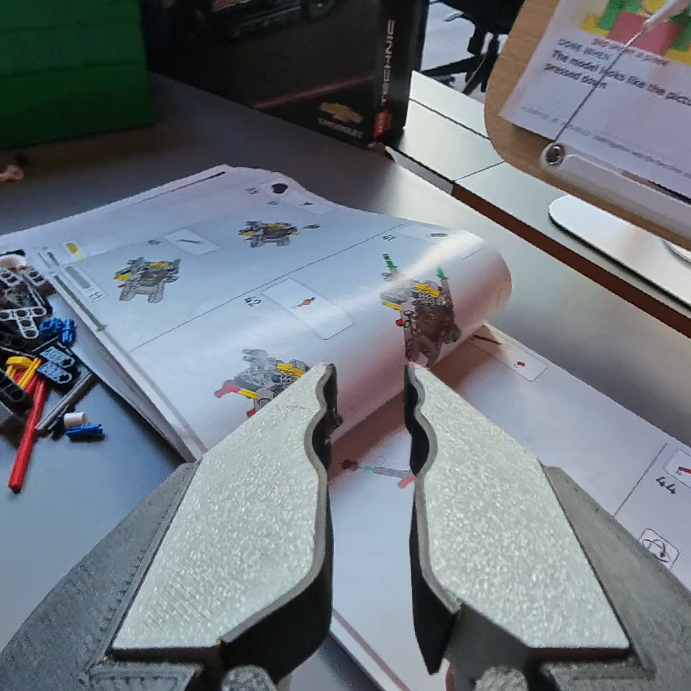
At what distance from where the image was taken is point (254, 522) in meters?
0.079

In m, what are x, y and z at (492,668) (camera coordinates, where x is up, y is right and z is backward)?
(-0.044, 0.020, -0.060)

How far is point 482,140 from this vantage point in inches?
19.98

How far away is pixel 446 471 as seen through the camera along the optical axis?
0.090 metres

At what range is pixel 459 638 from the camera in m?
0.063

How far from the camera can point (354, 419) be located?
0.225 m

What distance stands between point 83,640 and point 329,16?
18.75 inches

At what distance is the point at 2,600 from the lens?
0.184 meters

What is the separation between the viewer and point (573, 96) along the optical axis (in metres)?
0.316

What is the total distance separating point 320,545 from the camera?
7.4 cm

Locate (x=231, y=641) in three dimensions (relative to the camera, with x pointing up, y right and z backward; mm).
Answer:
(-39, -15, -60)

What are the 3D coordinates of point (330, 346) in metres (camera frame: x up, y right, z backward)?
(-0.003, -0.006, -0.229)

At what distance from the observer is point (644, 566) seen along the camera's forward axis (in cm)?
6.8
